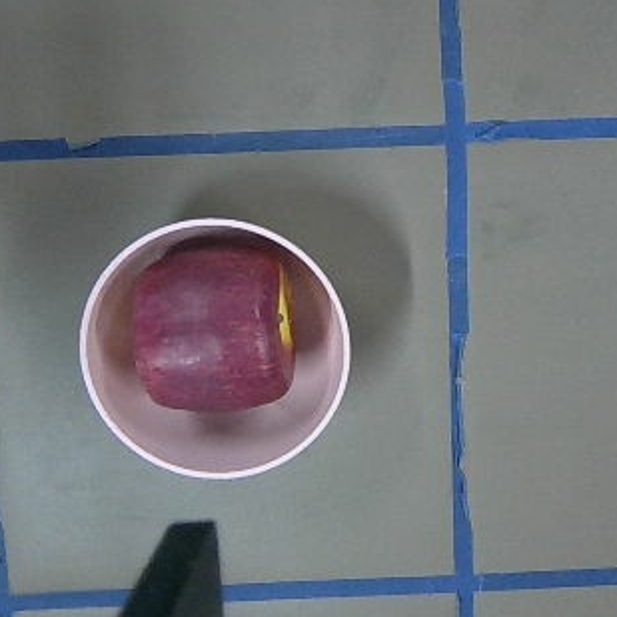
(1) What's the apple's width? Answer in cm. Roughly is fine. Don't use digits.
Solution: Seven centimetres.
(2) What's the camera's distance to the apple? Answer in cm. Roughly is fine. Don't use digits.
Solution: Forty centimetres.
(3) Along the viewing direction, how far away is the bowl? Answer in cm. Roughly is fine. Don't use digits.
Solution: Forty-three centimetres.
